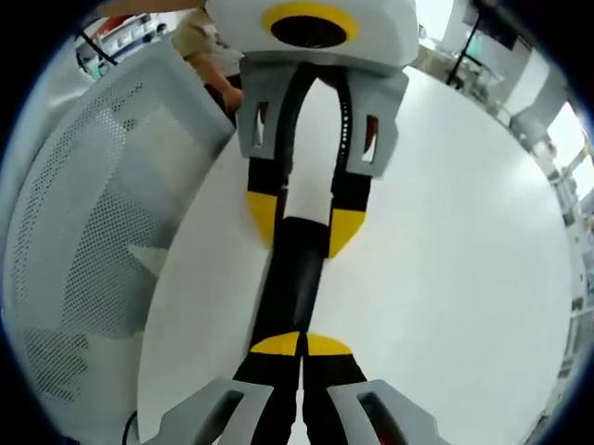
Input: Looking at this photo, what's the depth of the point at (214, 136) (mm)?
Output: 190 mm
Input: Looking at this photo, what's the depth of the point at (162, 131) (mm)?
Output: 141 mm
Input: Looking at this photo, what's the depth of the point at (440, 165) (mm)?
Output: 191 mm
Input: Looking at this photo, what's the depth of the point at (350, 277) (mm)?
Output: 148 mm
